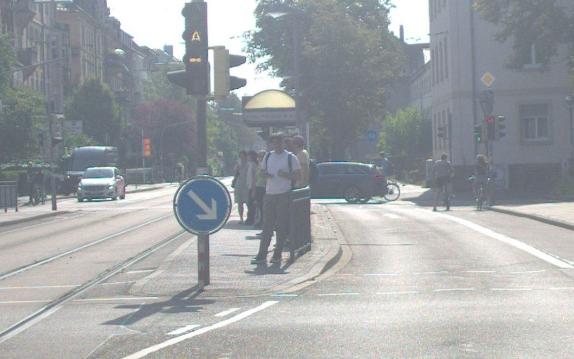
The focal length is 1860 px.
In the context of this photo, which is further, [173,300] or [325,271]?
[325,271]

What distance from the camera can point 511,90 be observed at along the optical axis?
2507 inches

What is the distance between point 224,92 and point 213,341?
255 inches

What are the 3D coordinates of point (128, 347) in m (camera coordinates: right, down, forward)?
(-1.25, 1.32, 14.74)

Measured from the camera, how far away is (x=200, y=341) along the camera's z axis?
15260 mm

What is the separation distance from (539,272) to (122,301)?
23.6ft

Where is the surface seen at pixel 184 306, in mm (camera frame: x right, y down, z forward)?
(-1043, 1294, 19046)

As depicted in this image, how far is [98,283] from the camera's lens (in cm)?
2273

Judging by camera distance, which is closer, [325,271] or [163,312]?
[163,312]

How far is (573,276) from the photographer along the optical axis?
77.5 feet

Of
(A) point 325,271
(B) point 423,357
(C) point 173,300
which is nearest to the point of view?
(B) point 423,357

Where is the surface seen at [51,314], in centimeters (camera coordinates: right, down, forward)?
(-233, 133, 1850)

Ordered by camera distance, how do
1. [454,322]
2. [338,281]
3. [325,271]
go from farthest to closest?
[325,271]
[338,281]
[454,322]

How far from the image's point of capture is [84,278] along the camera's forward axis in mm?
24030

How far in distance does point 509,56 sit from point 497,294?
56784 mm

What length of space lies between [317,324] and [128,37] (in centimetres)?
585

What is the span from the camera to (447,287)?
21.2m

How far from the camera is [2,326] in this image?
17.1 meters

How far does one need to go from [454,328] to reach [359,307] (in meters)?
2.45

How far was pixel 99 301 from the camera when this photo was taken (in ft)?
65.3

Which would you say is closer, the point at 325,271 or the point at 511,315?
the point at 511,315

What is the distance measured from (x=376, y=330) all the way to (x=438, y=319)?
114 centimetres

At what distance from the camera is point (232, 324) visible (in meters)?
16.9
